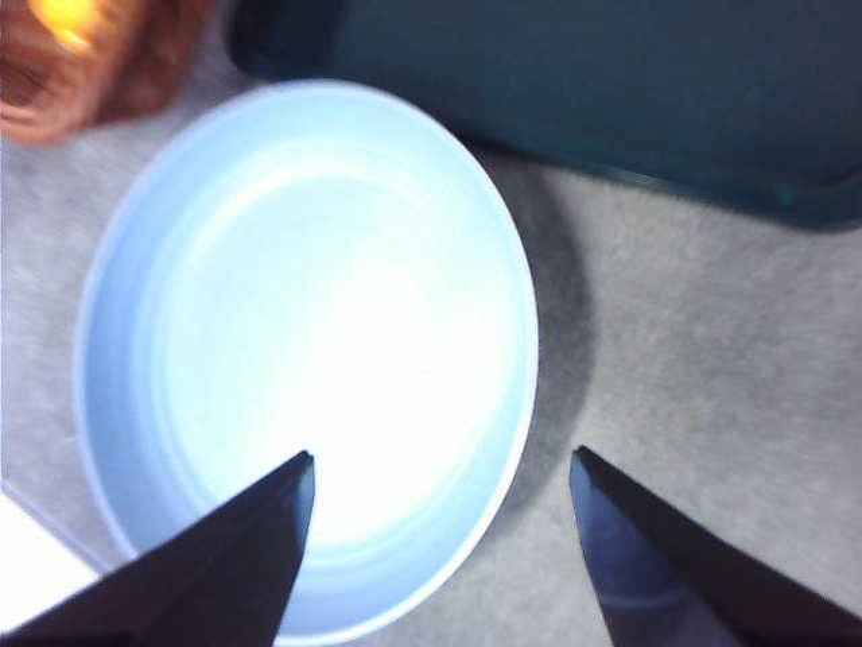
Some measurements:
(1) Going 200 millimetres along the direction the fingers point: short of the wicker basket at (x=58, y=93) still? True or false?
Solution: false
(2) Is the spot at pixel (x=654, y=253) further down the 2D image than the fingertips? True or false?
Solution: false
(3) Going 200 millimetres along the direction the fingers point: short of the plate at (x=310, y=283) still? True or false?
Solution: false
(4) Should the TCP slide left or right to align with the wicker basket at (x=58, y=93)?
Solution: left
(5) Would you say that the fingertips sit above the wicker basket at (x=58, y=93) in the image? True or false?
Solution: false
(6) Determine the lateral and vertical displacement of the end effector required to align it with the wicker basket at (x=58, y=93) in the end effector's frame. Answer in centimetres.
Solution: left: 14 centimetres, then up: 7 centimetres
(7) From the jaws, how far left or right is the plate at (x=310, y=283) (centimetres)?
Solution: left: 5 centimetres
